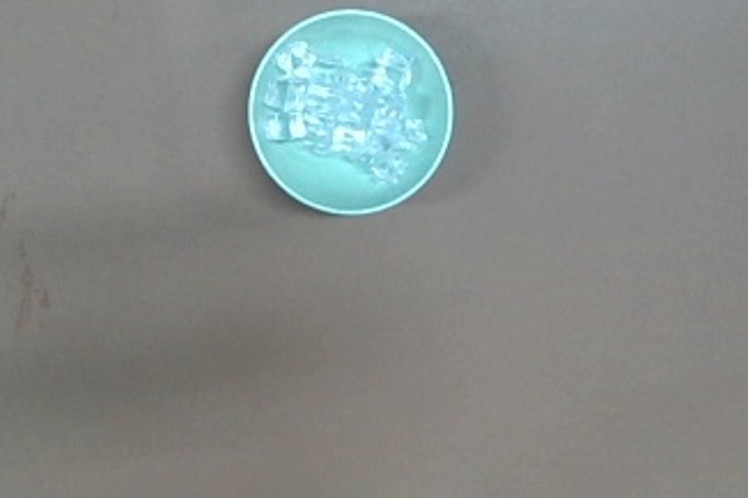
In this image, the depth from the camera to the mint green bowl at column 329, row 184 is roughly 61.6 centimeters.
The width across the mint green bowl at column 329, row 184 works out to 13.7 centimeters.
